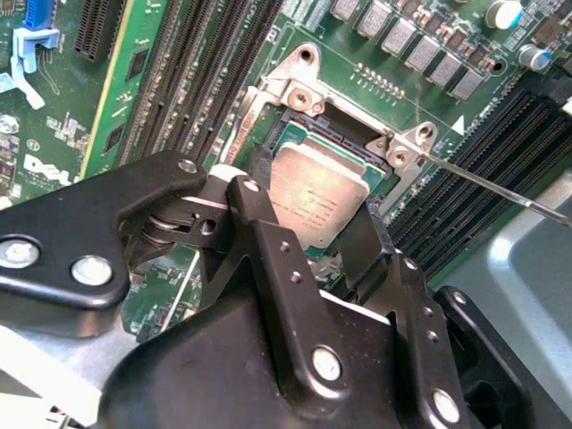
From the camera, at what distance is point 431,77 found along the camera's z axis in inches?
4.86

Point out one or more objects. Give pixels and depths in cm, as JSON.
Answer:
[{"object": "thin locking lever", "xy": [483, 182], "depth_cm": 11.1}, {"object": "cpu", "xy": [322, 189], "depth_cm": 14.4}]

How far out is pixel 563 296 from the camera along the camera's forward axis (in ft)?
0.444

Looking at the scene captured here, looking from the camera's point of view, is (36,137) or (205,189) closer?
(205,189)

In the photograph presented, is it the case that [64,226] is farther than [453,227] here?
No

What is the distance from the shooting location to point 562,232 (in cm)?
14.7

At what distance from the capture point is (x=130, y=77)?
0.375 feet

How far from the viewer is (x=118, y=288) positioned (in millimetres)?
60

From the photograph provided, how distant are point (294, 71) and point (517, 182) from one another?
10.7cm

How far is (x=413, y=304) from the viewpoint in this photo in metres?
0.094

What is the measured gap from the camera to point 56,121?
0.470 feet

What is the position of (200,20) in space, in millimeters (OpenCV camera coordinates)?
(-29, -66, 120)

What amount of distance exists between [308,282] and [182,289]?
0.135m

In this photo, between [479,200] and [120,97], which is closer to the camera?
[120,97]

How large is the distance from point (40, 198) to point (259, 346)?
0.051 meters

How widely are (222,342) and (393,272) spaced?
0.227 ft

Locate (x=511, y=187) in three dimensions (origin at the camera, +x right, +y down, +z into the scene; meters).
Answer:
(0.099, -0.011, 0.153)

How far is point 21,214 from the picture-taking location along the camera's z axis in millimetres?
63
